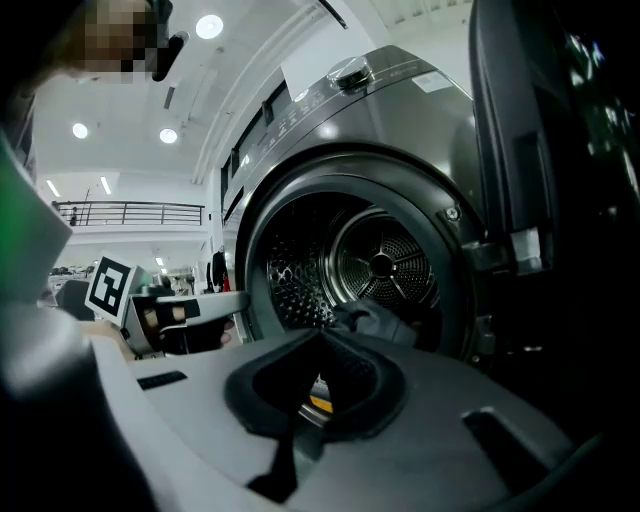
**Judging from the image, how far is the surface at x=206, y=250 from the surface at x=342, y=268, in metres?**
approx. 5.094m

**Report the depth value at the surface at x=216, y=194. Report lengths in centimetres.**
approx. 389.3cm

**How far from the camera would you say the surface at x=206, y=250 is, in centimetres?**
approx. 417.2cm

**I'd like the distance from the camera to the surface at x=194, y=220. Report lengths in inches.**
approx. 161.7in

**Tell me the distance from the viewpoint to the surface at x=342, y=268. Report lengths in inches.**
approx. 28.3in

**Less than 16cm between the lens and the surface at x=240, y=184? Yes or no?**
no

